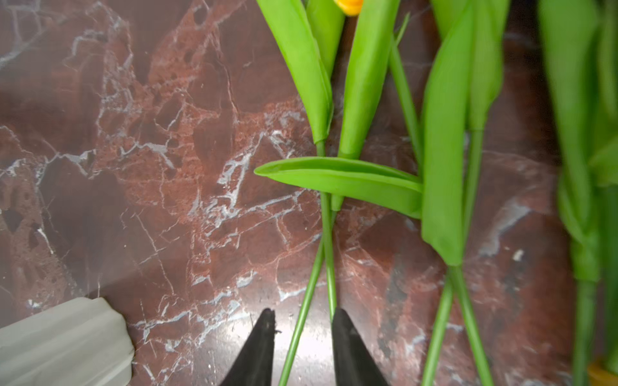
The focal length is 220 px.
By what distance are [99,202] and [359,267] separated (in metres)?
0.21

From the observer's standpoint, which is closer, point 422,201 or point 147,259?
point 422,201

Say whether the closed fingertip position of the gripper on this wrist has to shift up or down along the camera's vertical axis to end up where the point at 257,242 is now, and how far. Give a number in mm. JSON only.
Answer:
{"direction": "up", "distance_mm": 21}

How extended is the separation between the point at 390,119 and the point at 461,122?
3.5 centimetres

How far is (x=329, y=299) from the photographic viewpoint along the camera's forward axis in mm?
130

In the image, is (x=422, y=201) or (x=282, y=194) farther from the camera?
(x=282, y=194)

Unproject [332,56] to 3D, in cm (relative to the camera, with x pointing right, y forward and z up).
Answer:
(1.7, 11.8, 7.1)

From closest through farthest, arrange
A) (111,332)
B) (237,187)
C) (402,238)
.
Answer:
(402,238) → (237,187) → (111,332)

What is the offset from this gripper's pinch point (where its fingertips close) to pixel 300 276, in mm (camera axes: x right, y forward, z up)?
(1, 42, 2)

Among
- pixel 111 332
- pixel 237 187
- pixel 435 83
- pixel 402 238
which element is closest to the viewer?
pixel 435 83

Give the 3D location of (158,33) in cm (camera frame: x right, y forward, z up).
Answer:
(-10.2, 15.6, 10.8)

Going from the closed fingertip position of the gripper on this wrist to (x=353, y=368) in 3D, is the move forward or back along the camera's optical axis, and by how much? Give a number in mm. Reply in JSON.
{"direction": "back", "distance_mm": 32}

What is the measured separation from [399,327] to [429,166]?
8.7 centimetres

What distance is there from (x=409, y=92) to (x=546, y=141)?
0.07 m

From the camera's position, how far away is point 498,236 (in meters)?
0.11

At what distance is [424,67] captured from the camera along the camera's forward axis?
0.374 feet

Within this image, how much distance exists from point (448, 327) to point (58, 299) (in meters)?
0.31

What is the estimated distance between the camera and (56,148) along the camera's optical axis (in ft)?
0.62

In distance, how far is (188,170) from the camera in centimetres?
15.5

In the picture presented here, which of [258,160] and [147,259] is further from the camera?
[147,259]

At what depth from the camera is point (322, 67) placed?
0.11m

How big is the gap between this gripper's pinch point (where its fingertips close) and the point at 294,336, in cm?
5.5

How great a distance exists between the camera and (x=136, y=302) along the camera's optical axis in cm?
17.3

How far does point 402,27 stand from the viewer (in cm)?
11.5

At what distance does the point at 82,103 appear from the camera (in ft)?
0.58

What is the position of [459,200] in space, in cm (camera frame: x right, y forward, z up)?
(6.9, 9.4, -0.2)
